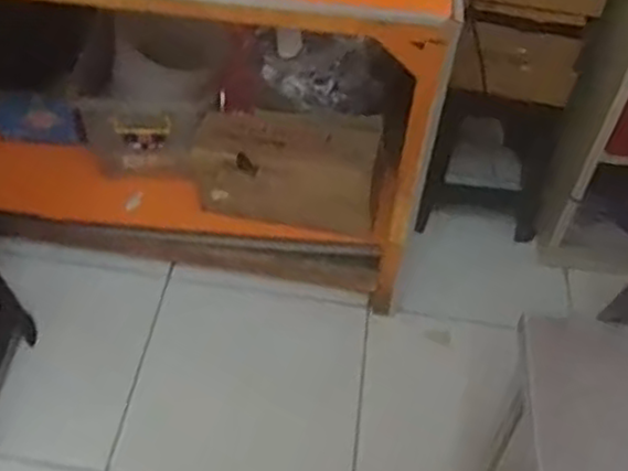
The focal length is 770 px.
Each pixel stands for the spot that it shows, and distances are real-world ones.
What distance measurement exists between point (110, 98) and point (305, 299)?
0.672 m

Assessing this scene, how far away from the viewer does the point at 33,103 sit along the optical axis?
186.8cm

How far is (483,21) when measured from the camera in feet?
5.746

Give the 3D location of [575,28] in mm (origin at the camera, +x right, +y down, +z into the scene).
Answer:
(550, -437, 1599)

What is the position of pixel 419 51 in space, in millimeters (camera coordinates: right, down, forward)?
(182, -317, 1304)

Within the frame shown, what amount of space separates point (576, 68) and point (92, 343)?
126.0 centimetres

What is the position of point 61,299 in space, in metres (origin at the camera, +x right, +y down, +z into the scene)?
(-0.599, 0.150, 1.836)

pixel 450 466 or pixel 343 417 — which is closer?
pixel 450 466

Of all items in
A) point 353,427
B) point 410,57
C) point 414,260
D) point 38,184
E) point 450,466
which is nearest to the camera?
point 410,57

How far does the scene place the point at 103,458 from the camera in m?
1.803

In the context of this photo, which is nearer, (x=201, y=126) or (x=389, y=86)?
(x=389, y=86)

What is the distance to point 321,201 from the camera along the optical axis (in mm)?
1770

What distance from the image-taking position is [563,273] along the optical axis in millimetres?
2039

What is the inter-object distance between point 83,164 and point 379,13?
36.81 inches

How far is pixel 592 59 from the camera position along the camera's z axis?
1.564m

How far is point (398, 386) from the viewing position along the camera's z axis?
1717 mm

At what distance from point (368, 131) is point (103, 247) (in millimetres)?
698

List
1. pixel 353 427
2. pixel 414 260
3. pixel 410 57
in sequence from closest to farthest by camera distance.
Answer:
pixel 410 57
pixel 353 427
pixel 414 260

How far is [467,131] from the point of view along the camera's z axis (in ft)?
6.696

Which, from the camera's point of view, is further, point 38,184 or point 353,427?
point 38,184

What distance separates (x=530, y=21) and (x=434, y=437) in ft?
2.961

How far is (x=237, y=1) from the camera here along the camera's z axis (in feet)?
4.074

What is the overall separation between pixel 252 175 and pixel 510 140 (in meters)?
0.712
